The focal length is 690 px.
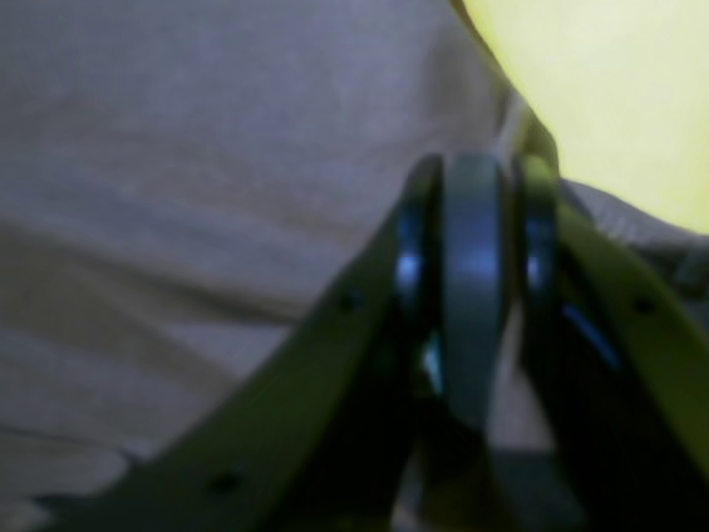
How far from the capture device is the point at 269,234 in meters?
0.145

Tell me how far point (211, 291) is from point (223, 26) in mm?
55

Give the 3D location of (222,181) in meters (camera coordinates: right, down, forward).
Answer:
(-0.026, -0.018, 0.149)

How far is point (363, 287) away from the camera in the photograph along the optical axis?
8.9 cm

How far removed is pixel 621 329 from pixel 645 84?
0.285ft

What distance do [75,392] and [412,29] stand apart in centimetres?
10.1

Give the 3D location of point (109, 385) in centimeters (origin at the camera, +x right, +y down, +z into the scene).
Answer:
(-4.8, 2.4, 15.4)

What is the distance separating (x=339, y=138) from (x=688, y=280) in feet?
0.249

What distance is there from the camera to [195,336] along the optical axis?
0.150 meters

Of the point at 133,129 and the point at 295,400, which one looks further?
the point at 133,129

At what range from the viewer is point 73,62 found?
15.6 cm

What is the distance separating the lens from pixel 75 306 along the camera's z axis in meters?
0.157

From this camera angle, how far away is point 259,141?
0.147m

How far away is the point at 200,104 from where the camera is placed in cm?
15.0

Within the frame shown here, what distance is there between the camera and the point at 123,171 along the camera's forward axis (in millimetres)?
154

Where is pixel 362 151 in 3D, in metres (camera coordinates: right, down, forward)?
(0.002, -0.023, 0.139)

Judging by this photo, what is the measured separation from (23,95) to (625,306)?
13.5cm

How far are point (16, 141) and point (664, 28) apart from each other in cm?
14.0

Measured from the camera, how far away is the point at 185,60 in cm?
15.1

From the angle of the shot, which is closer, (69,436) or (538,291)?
(538,291)

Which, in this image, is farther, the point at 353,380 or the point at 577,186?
the point at 577,186
